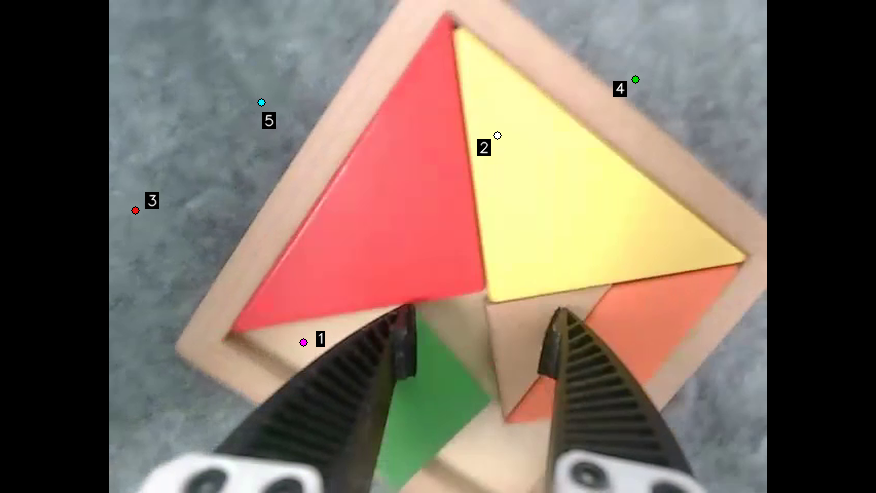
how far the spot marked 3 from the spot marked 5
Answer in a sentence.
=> The segment joining the spot marked 3 and the spot marked 5 has a length of 4.6 centimeters.
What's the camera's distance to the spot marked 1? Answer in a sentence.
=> The distance from the camera to the spot marked 1 is 13.3 centimeters.
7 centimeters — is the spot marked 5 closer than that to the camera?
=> nope
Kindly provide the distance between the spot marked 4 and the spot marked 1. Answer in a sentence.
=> The segment joining the spot marked 4 and the spot marked 1 has a length of 11.6 centimeters.
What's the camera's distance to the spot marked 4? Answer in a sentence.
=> The depth at the spot marked 4 is 12.2 centimeters.
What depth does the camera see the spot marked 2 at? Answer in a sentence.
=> The spot marked 2 appears at a camera distance of 11.5 centimeters.
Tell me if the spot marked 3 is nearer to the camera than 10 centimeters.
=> nope
